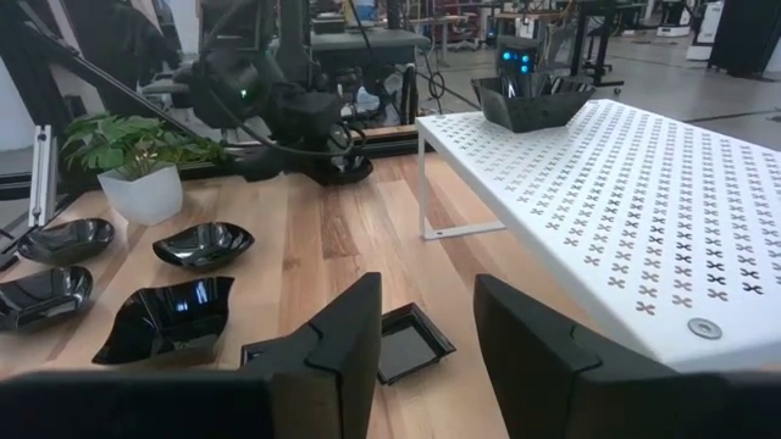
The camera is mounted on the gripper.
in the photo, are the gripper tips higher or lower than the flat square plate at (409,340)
higher
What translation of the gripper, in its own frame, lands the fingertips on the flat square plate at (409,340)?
right 0.3 centimetres, down 14.5 centimetres and forward 16.8 centimetres
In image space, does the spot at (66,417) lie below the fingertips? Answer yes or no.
yes
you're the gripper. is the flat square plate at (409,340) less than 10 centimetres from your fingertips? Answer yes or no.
no
